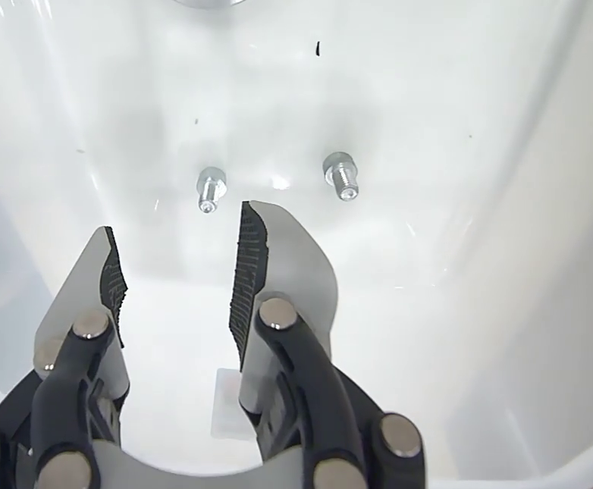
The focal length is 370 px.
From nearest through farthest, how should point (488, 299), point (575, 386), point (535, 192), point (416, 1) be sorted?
1. point (416, 1)
2. point (575, 386)
3. point (535, 192)
4. point (488, 299)

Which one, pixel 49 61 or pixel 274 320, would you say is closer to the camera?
pixel 274 320

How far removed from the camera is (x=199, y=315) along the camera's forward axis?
0.221m

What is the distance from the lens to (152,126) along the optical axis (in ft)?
0.454

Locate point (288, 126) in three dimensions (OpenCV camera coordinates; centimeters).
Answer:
(-0.4, -4.6, 14.5)

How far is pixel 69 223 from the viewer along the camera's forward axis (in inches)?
6.47

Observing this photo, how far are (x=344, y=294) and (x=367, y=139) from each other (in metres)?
0.093

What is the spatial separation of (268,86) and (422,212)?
0.295ft

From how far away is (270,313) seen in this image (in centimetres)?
8.9

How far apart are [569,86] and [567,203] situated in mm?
55

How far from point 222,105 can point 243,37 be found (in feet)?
0.084

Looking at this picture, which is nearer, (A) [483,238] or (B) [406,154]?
(B) [406,154]

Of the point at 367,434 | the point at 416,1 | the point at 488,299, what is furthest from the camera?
the point at 488,299

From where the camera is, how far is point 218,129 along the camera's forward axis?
143mm

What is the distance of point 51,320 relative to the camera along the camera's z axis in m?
0.080

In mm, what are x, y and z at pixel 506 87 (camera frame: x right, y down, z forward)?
(73, -55, 142)

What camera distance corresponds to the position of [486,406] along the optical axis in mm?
175

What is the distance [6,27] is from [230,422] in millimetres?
175

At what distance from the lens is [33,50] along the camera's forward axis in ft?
0.369

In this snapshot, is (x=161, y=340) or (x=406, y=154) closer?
(x=406, y=154)

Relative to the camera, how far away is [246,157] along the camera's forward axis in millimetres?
152

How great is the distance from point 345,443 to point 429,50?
12.4 centimetres

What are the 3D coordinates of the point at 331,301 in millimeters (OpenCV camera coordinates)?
(8, 15, 101)
